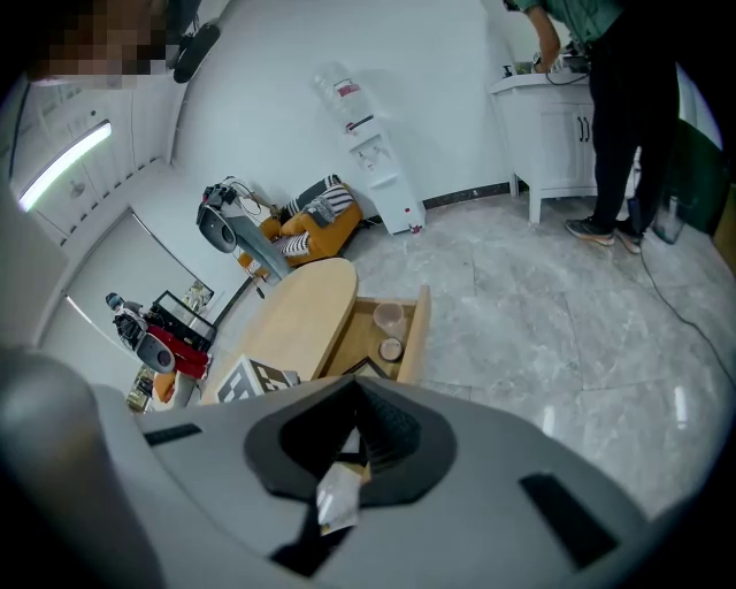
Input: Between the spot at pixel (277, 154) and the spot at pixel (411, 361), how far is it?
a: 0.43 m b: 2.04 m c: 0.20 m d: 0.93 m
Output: b: 2.04 m
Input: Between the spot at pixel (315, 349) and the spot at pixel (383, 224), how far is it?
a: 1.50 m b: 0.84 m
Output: a: 1.50 m
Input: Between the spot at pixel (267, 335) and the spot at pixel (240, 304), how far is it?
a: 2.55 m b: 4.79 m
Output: a: 2.55 m
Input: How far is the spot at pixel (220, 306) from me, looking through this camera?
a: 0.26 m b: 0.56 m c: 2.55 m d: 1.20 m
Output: c: 2.55 m
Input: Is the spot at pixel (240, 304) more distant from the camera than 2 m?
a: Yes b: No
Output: a: Yes
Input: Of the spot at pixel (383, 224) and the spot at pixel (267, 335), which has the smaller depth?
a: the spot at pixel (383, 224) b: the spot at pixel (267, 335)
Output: b: the spot at pixel (267, 335)
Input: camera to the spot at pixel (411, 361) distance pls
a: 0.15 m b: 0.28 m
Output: b: 0.28 m
